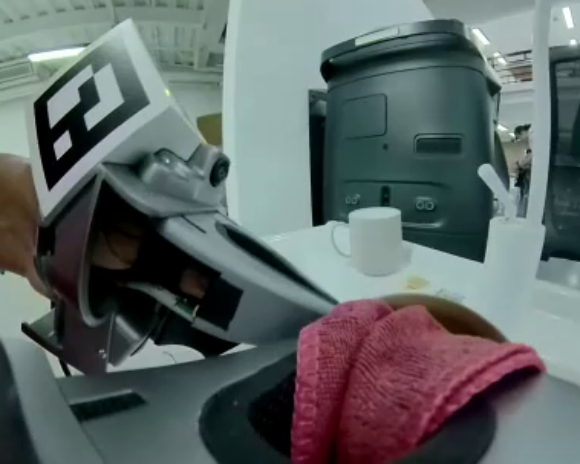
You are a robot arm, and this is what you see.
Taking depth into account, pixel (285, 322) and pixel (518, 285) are 217mm apart.
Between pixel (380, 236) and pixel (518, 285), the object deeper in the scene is pixel (380, 236).
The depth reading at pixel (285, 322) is 101mm.
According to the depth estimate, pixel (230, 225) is 142mm from the camera.
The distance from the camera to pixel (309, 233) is 567mm.
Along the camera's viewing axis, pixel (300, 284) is 120mm out.
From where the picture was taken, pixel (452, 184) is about 481mm away.
